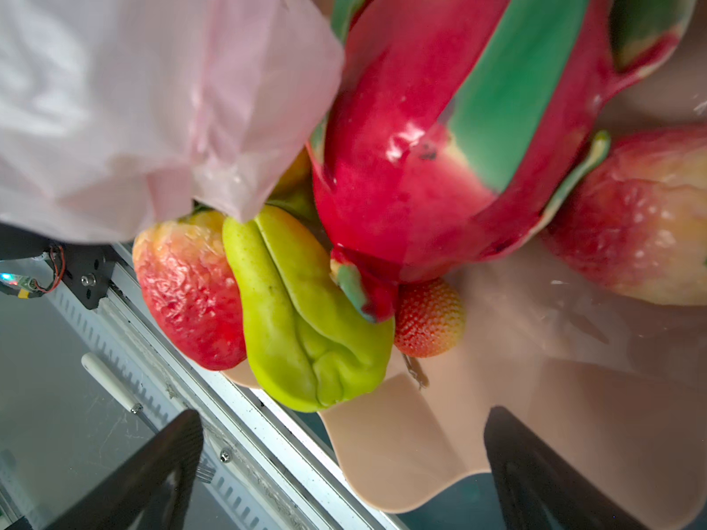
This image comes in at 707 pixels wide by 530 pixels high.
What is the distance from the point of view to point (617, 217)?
0.10 m

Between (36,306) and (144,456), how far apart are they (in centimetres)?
43.5

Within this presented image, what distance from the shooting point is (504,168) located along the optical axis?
0.08m

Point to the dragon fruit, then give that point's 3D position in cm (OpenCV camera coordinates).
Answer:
[410, 160], at (1.5, -2.7, 8.1)

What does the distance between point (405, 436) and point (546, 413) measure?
0.215 ft

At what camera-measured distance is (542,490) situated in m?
0.08

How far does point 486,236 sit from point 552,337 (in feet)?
0.27

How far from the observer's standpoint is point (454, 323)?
0.460ft

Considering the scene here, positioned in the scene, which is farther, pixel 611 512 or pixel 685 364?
pixel 685 364

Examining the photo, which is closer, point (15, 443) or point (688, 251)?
point (688, 251)

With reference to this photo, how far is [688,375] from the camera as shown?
114mm

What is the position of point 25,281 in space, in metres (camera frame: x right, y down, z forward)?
(-0.351, 0.016, 0.300)

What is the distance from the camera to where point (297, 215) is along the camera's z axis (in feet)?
0.42

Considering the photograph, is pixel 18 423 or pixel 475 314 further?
pixel 18 423

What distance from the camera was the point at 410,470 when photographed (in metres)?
0.15

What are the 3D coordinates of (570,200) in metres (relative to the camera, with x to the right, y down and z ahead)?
(0.076, -0.022, 0.109)

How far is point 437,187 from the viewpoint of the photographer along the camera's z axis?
83 millimetres

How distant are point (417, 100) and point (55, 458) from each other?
58.6 centimetres
